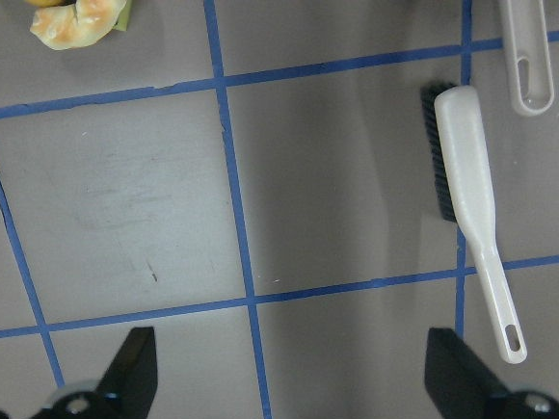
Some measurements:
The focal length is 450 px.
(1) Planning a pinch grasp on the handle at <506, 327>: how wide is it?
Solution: 24 mm.
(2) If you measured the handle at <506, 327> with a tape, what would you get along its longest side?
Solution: 116 mm.
